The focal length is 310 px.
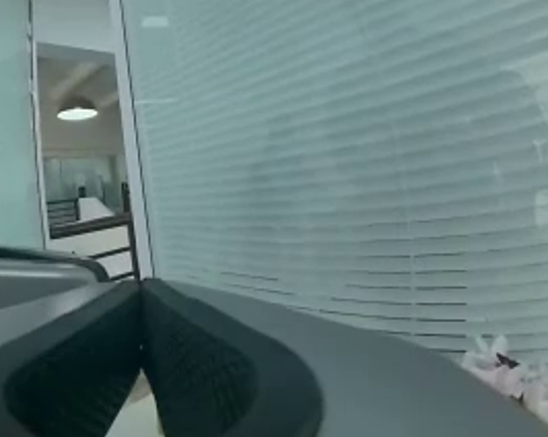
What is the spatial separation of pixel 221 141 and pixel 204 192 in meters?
0.114

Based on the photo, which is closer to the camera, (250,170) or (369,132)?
(369,132)

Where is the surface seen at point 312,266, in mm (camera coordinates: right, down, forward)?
(61, 77, 542)

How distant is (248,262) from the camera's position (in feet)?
1.987

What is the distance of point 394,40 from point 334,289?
0.369 meters

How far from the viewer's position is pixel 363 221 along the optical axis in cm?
48.7

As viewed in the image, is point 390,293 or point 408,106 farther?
point 390,293

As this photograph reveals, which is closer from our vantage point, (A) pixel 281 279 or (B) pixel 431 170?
(B) pixel 431 170

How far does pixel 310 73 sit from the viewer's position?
463 mm

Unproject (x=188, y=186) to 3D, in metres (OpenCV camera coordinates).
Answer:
(-0.175, -0.063, 0.644)

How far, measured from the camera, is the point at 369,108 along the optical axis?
439mm

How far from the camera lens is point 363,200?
0.479 metres

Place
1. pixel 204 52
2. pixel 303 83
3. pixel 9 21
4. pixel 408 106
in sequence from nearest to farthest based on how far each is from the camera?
pixel 408 106
pixel 303 83
pixel 204 52
pixel 9 21

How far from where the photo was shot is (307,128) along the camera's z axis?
49.1 centimetres

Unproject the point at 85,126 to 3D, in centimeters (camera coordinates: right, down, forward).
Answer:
(-212.0, -98.9, 300.5)

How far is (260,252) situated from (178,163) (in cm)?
25.4

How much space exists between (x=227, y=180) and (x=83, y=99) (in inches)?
119.86

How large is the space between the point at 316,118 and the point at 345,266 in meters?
0.227

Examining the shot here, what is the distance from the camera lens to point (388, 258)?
1.575ft

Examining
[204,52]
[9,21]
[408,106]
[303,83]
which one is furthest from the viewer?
[9,21]

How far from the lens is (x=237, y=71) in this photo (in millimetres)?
522

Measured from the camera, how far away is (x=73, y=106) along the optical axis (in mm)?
2644

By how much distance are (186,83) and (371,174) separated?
1.301 feet
